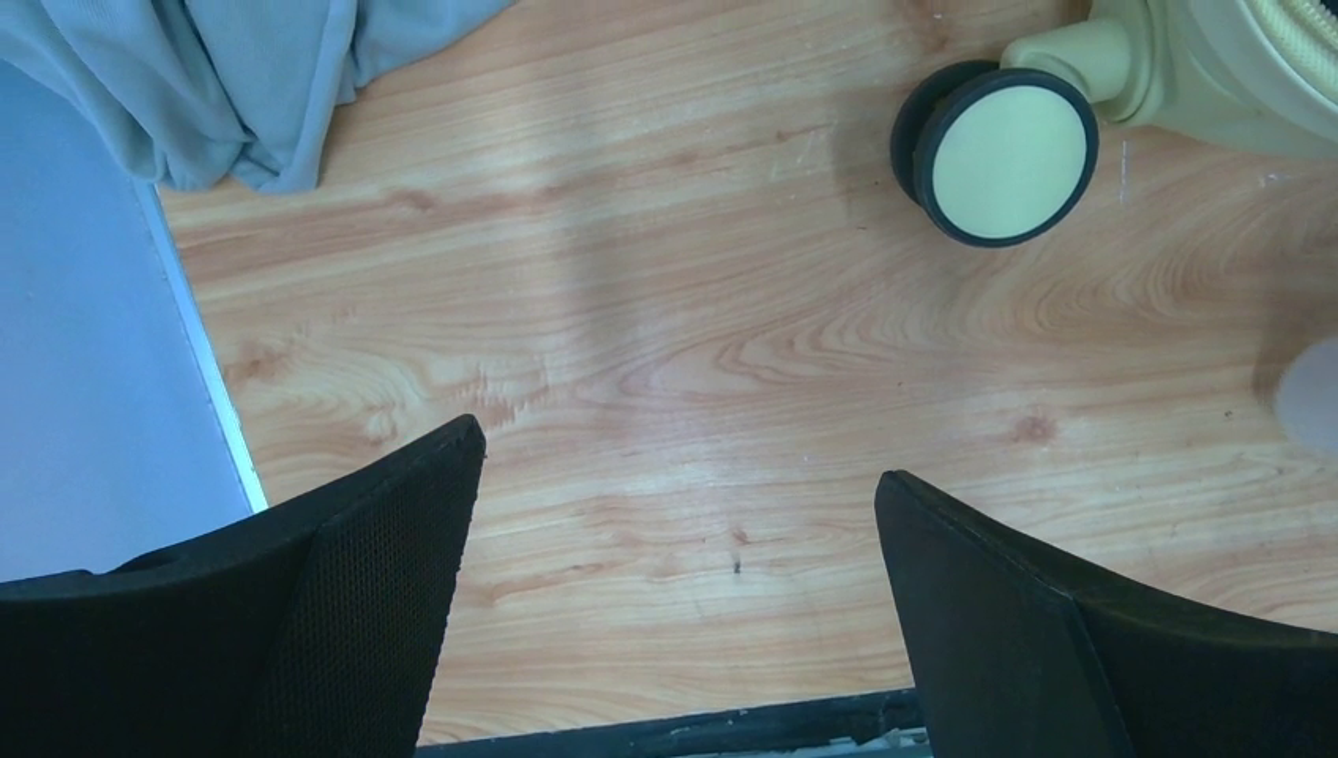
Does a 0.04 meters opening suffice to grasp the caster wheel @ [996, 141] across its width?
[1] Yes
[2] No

2

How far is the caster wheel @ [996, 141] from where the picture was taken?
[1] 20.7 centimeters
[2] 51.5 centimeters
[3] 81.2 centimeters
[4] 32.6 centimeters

1

